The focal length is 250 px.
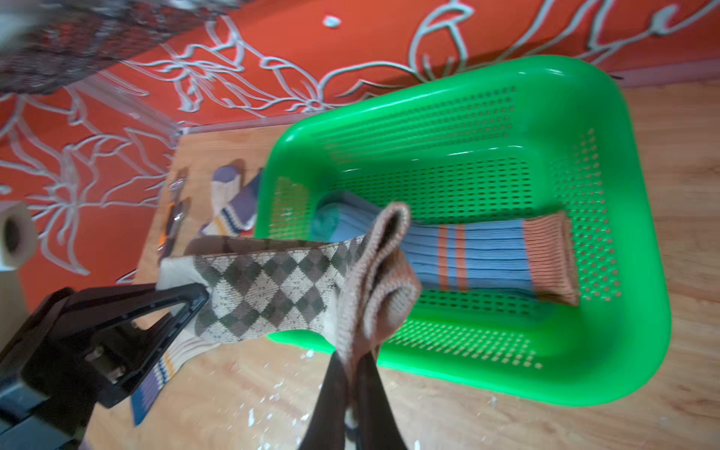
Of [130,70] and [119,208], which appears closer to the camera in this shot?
[130,70]

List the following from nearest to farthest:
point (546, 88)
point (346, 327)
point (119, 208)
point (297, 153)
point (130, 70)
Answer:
point (346, 327)
point (546, 88)
point (297, 153)
point (130, 70)
point (119, 208)

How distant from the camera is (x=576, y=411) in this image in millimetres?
233

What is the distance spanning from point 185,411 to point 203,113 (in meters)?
0.607

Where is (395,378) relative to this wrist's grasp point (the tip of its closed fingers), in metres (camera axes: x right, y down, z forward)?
(0.053, 0.130, 0.214)

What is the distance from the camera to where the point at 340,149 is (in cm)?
37.5

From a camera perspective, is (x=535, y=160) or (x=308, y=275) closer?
(x=308, y=275)

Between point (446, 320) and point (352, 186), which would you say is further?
point (352, 186)

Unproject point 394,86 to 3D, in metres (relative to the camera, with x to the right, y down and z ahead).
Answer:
(0.068, -0.199, 0.403)

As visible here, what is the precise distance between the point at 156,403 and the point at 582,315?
0.702 meters

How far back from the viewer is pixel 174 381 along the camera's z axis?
0.491 metres

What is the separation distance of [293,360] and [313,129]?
31.8 centimetres

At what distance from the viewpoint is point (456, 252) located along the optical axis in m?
0.289

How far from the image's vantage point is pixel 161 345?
0.190 m

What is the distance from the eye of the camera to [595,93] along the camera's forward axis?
0.207m

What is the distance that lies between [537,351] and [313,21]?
423 millimetres

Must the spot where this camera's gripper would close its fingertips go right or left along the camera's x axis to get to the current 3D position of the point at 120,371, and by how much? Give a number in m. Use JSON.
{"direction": "left", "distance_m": 0.160}

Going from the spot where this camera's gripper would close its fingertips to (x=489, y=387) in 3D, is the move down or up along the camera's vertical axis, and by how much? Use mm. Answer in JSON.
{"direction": "down", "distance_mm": 68}

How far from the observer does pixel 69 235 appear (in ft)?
1.926

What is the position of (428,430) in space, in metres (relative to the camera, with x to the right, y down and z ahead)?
(0.086, 0.220, 0.282)

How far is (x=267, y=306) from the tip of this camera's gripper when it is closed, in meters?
0.145

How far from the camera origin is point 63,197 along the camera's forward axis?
0.575 m

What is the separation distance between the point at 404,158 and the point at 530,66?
0.168 metres

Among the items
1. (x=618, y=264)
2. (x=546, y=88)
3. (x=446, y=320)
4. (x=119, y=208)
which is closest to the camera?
(x=618, y=264)

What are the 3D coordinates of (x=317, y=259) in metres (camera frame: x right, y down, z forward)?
(-0.032, 0.034, 0.234)

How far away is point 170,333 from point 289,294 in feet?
0.298

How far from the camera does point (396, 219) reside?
97 mm
